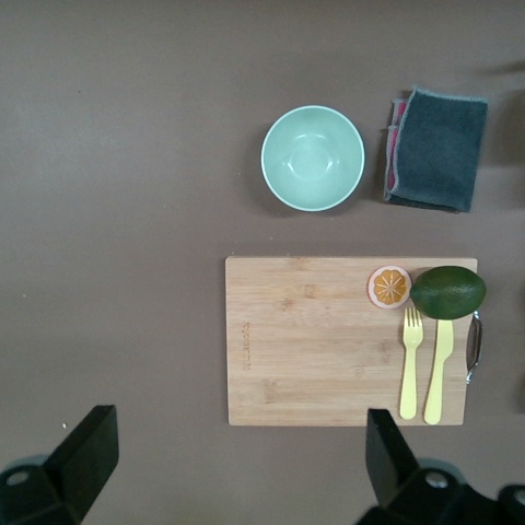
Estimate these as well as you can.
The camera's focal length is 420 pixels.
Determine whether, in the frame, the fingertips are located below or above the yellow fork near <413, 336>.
The fingertips appear below the yellow fork near <413, 336> in the frame.

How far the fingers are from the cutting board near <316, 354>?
Something like 16.7 in.

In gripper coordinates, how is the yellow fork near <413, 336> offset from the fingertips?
In the end effector's own frame, reaching the yellow fork near <413, 336> takes a move of 7.9 in to the right, 3.2 in down and 15.3 in forward.

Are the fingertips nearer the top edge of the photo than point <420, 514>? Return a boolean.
True.

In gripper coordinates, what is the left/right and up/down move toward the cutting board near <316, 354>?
It's 2.9 in to the right and 4.4 in down in the gripper's frame.

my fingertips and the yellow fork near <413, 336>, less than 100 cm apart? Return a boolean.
true

